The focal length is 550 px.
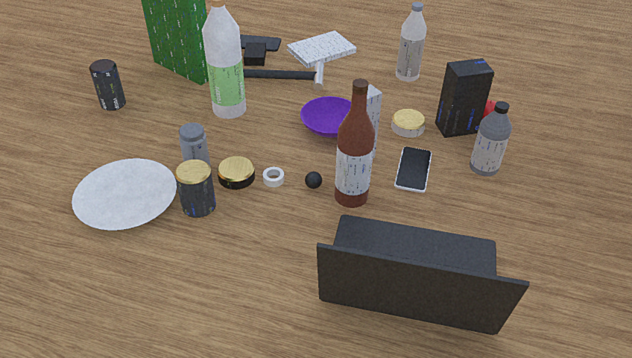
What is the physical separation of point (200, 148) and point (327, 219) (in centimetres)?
32.6

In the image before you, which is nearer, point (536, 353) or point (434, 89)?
point (536, 353)

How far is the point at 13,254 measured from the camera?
1.110m

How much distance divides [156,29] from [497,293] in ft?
3.778

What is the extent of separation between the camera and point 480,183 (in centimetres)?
128.0

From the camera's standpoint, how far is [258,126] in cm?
142.3

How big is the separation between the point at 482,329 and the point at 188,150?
0.712m

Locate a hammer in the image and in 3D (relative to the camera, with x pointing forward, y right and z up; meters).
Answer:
(290, 74), at (1.563, -0.073, 0.294)

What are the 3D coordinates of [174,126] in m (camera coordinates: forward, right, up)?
(1.418, -0.364, 0.135)

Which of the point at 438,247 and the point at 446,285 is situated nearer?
the point at 446,285

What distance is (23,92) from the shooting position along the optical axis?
4.978 feet

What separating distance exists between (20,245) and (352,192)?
2.267 ft

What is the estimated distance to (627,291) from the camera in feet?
3.502

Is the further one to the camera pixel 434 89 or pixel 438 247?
pixel 434 89

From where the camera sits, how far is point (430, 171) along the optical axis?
1.309m

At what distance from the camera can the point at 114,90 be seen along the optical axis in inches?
56.02

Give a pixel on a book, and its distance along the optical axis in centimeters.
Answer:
[321,48], 167.3 centimeters

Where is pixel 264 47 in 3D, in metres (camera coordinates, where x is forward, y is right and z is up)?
(1.651, -0.152, 0.393)

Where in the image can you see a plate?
(124, 194)

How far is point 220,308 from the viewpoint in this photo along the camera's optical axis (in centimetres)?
102.7
